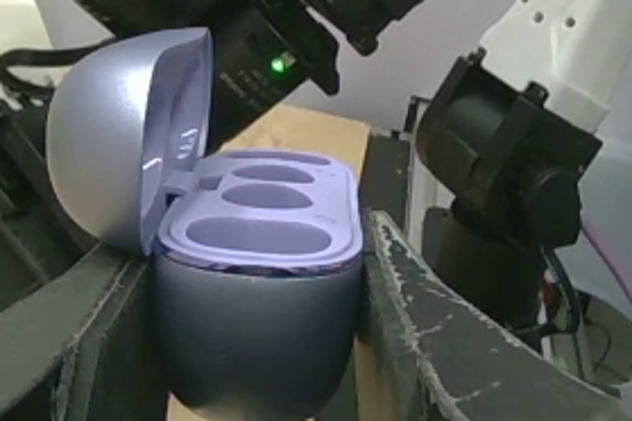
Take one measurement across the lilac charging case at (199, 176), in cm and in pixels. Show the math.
True span ≈ 5.4 cm
Opposite edges: (119, 43), (330, 394)
Apparent span = √((330 - 119)² + (394 - 43)²) = 410 px
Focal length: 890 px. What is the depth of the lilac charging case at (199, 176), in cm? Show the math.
Distance = focal length × true span / apparent span = 890 × 5.4 / 410 = 11.7 cm
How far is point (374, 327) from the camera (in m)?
0.11
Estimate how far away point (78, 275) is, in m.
0.11
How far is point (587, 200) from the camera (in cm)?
68.0
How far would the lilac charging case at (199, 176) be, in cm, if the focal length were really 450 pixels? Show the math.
Distance = focal length × true span / apparent span = 450 × 5.4 / 410 = 5.9 cm
